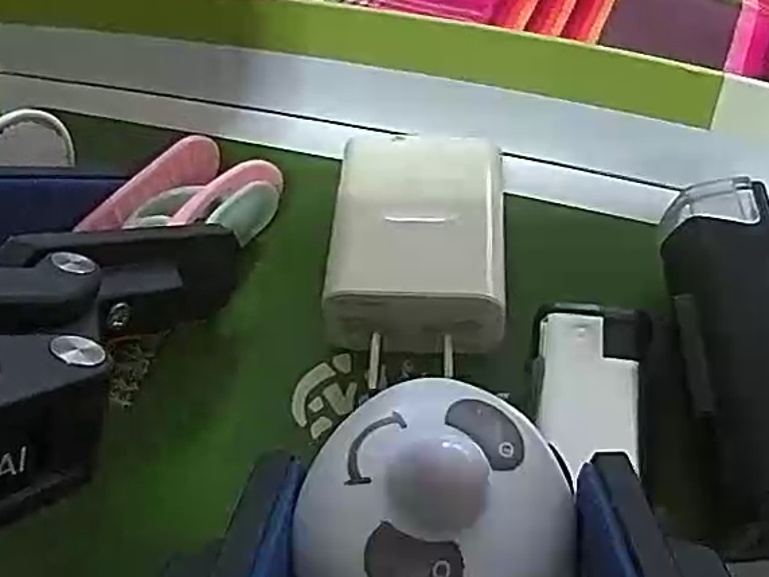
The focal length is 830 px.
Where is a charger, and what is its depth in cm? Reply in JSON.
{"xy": [414, 242], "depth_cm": 14.8}
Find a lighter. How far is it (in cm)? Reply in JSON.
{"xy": [582, 404], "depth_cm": 14.0}
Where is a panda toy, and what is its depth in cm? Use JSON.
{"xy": [434, 525], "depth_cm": 10.3}
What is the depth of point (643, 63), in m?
0.16
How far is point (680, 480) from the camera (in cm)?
13.5
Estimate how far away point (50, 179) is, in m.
0.15
